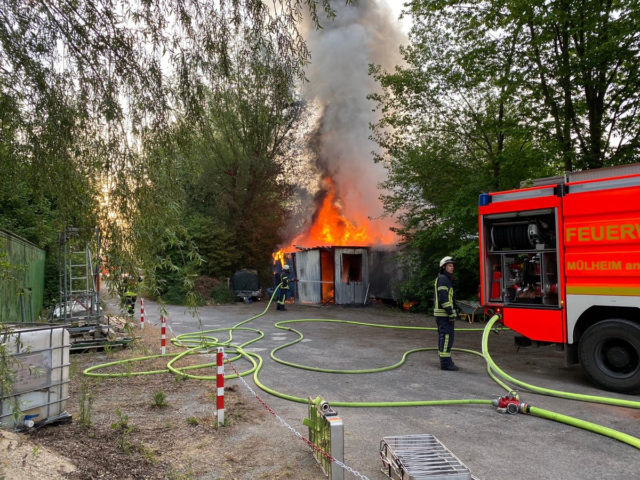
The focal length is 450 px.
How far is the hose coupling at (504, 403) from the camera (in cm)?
522.9
